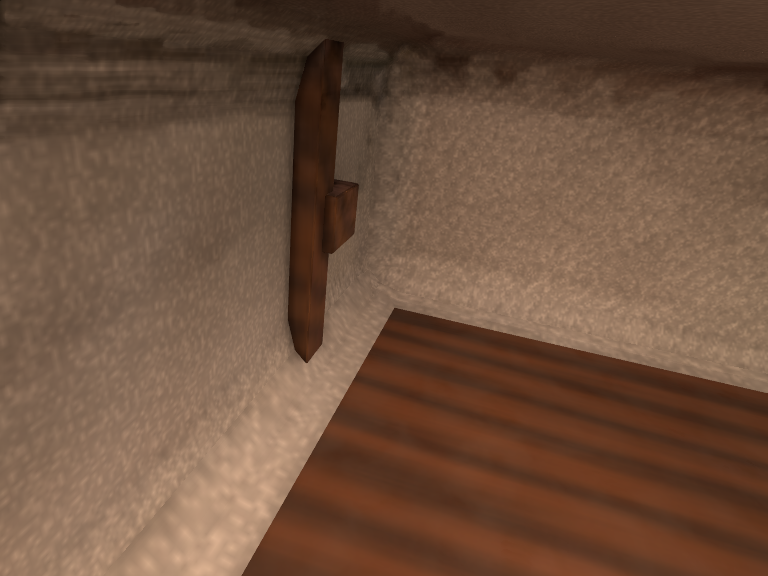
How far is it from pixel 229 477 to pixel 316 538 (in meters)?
0.070

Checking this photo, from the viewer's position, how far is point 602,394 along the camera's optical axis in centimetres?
47.9

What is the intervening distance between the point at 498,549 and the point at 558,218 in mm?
377

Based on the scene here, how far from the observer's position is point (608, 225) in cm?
55.0

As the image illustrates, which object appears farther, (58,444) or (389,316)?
(389,316)

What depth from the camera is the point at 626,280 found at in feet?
1.864

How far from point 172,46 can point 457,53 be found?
0.364 metres

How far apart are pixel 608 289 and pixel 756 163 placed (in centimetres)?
19.0

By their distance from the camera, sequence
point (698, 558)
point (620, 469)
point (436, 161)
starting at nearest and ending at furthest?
point (698, 558)
point (620, 469)
point (436, 161)

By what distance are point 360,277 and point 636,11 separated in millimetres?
448

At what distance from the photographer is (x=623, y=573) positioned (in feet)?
0.998

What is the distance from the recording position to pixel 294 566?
0.283 meters

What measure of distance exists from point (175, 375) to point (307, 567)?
0.449 feet

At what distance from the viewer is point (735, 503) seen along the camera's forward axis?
36.8 cm

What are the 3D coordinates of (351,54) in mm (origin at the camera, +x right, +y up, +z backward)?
(-27, 193, -398)

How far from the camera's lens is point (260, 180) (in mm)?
321

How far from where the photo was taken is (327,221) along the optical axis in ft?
1.304

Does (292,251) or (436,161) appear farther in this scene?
(436,161)

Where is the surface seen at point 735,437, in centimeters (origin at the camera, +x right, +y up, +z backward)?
(32.2, -13.7, -44.1)

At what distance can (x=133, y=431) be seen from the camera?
9.77 inches

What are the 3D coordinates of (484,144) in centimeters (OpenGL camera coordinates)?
(11.5, 16.4, -55.1)

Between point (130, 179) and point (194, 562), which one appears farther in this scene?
point (194, 562)

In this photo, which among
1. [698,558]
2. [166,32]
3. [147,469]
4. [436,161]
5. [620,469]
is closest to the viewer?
[166,32]
